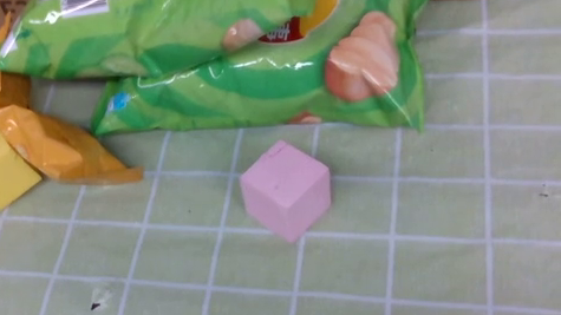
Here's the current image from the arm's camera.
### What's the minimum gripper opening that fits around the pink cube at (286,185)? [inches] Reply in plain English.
Maybe 1.8 inches.

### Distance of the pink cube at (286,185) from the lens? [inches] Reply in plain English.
Roughly 15.0 inches from the viewpoint.

